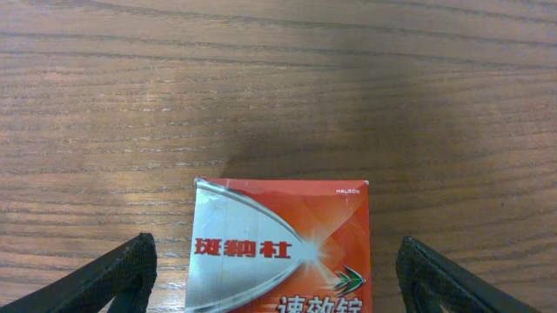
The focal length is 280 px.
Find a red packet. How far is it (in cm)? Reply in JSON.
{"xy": [281, 255], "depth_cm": 10.4}
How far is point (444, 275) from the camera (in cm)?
7.0
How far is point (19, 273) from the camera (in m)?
0.135
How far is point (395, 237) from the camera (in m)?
0.138
